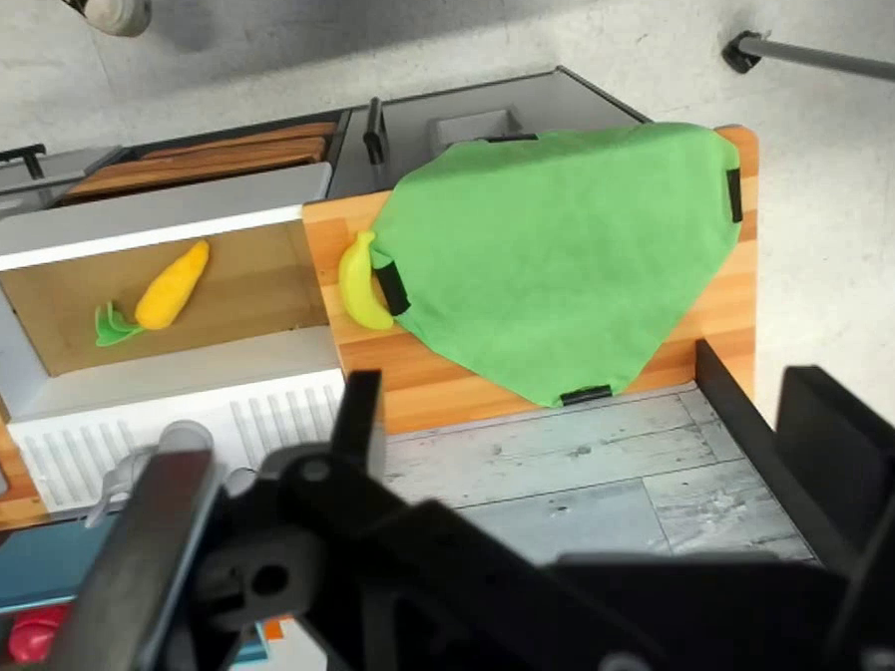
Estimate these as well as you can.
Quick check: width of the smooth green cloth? I'd say 36.3cm.
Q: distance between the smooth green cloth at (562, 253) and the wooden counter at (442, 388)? I'd say 17.6cm.
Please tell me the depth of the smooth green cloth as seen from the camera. Its depth is about 67.1cm.
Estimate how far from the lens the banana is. 64.4cm.
